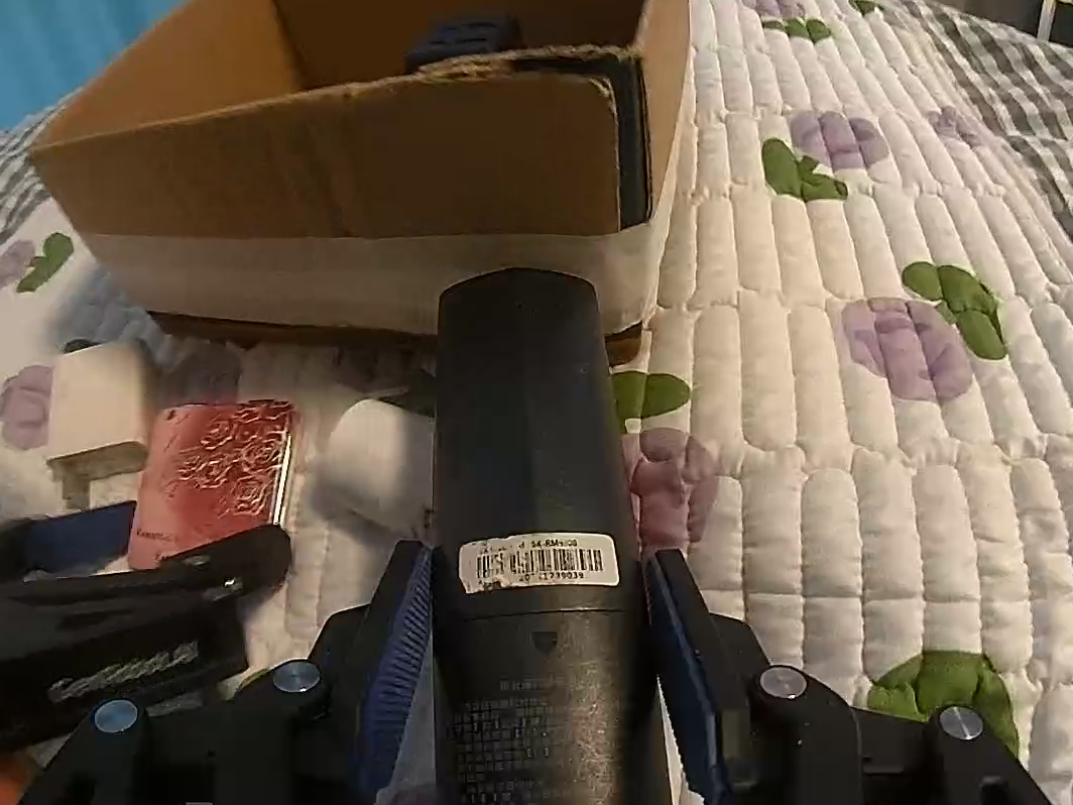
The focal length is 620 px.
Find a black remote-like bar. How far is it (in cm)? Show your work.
Position in the image: (531, 530)
Edge pixels: (431, 604), (644, 594)
Size in the image = sqrt((644 - 431)**2 + (604 - 594)**2) = 213 px
Real size ~ 3.9 cm
Distance = focal length * real size / size in the image = 620 * 3.9 / 213 = 11.4 cm
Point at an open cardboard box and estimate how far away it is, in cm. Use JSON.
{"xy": [380, 177], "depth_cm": 14.3}
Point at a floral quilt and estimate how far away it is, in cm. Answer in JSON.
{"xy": [895, 378], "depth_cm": 16.0}
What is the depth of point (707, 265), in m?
0.208
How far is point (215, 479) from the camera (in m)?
0.197
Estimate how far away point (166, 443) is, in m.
0.207
